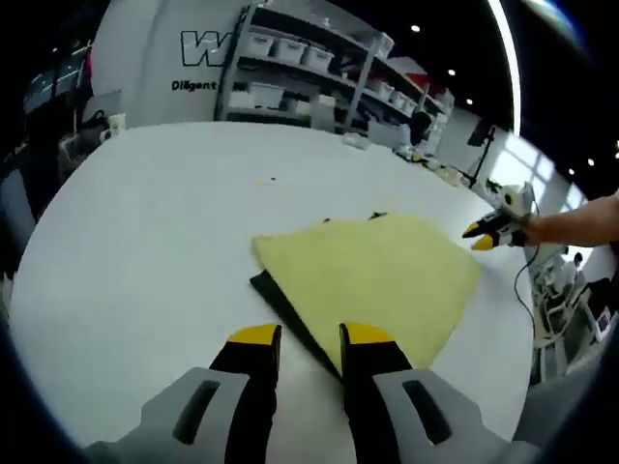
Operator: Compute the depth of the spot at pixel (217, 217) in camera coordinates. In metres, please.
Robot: 0.24 metres.
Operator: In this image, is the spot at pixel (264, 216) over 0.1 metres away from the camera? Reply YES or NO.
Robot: YES.
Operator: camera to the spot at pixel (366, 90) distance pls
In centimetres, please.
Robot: 210 centimetres.
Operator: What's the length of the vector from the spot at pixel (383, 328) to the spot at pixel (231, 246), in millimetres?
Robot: Around 175 millimetres.
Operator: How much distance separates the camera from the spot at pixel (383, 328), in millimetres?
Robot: The camera is 170 millimetres from the spot at pixel (383, 328).
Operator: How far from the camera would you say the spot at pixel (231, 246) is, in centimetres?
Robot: 21 centimetres, roughly.
